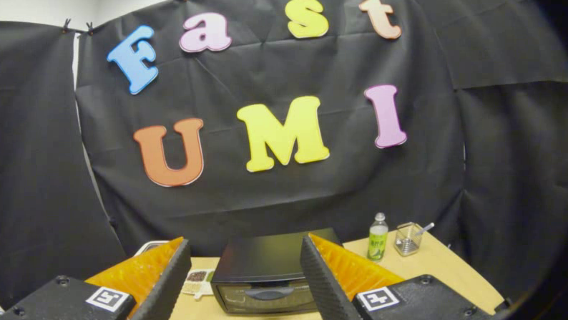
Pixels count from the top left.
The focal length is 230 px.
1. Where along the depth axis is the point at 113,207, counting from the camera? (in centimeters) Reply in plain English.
In camera coordinates, the point at 113,207 has a depth of 85.0 cm.
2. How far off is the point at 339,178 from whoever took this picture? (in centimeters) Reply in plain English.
In camera coordinates, the point at 339,178 has a depth of 88.1 cm.
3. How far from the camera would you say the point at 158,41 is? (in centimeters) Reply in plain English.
From where the picture was taken, the point at 158,41 is about 73.9 cm away.
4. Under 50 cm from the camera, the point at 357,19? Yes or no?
no
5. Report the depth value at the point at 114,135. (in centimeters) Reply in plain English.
The point at 114,135 has a depth from the camera of 79.3 cm.
